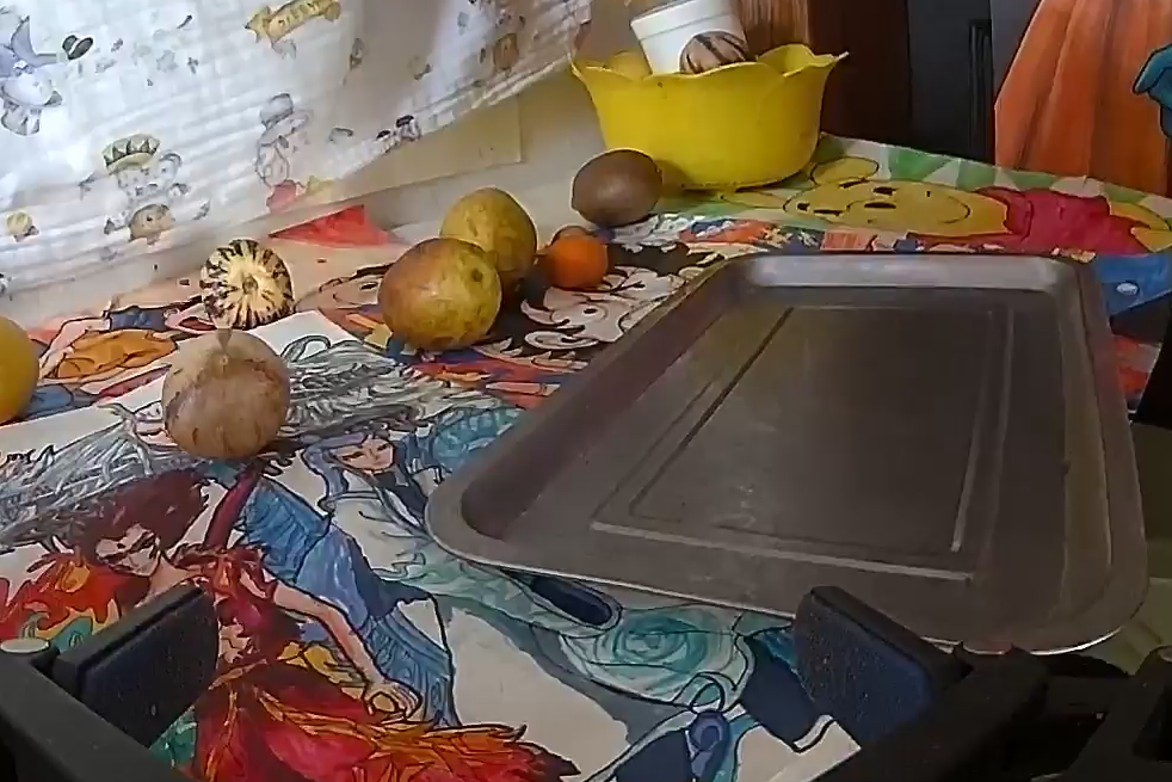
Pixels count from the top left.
[request] Held up as a printed transparency and seen from its printed side, which side of the brownish-yellow fruit at <439, 294> would the kiwi be on, left or right?
[reply] right
[request] If an ultrasonic sensor beside the lens pinged both, which echo would return last: the kiwi or the tan round fruit at <224, 404>?
[reply] the kiwi
[request] Suppose something hits the kiwi on the side next to the tan round fruit at <224, 404>. Does the kiwi move left or right in the image?
[reply] right
[request] After rotating the image 180 degrees, would the tan round fruit at <224, 404> be shown higher than the striped melon-like fruit at <246, 284>?
[reply] yes
[request] Would a stick that only spans the distance from the camera to the kiwi be long enough to touch the tan round fruit at <224, 404> from the camera?
[reply] yes
[request] Packing a shelf left to right in the order shown in the photo, does the brownish-yellow fruit at <439, 294> go in after or before the tan round fruit at <224, 404>?
[reply] after
